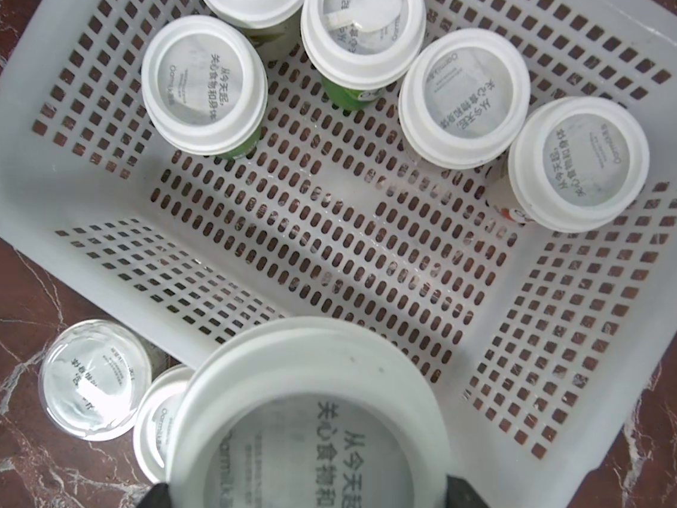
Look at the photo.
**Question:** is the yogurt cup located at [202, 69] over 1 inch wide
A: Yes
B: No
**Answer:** A

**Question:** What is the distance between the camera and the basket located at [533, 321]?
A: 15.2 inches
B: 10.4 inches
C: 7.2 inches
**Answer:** B

